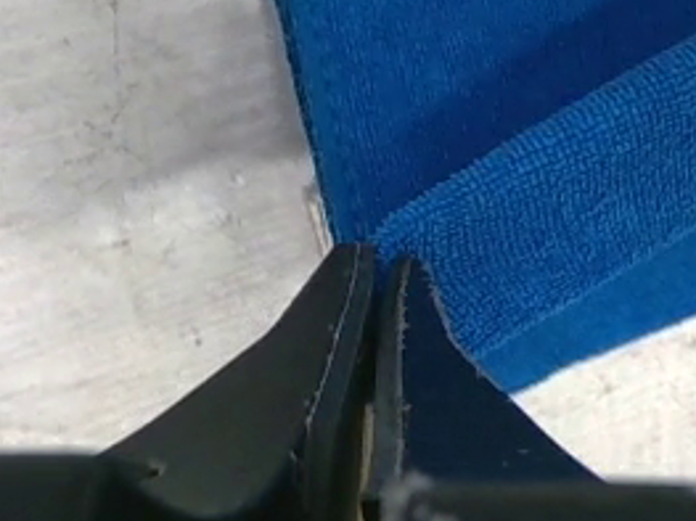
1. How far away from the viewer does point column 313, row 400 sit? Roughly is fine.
9 centimeters
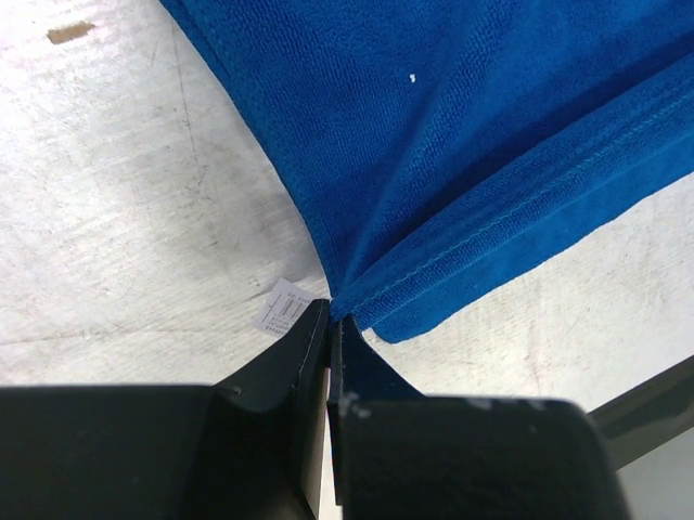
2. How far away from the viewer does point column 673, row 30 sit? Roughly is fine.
18 centimeters
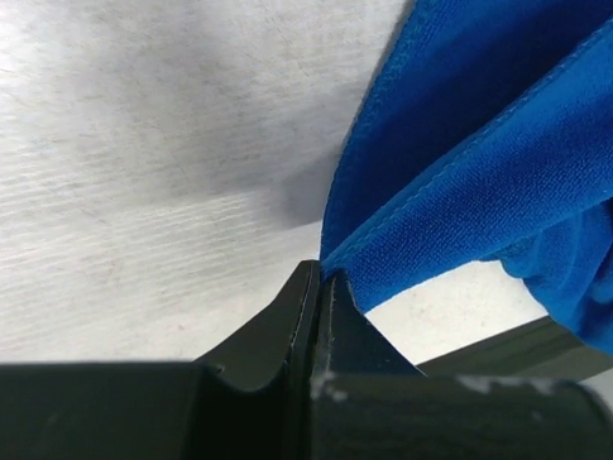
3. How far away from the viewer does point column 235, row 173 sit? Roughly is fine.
16 centimeters
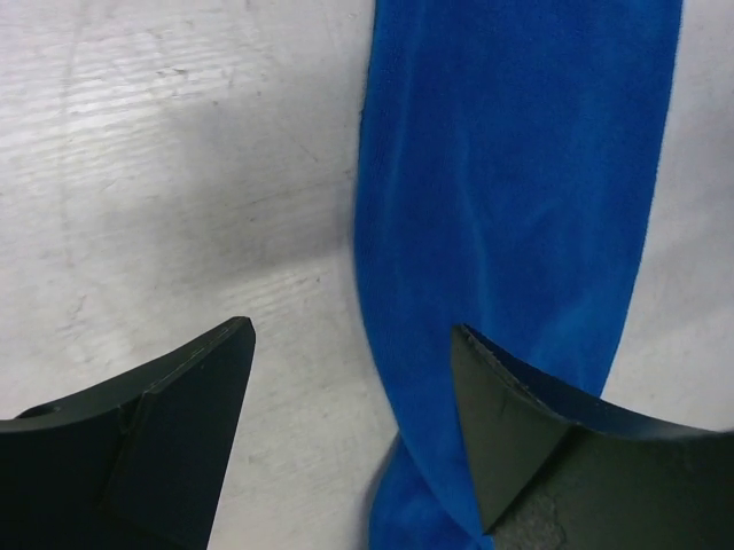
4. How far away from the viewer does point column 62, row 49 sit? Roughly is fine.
16 centimeters
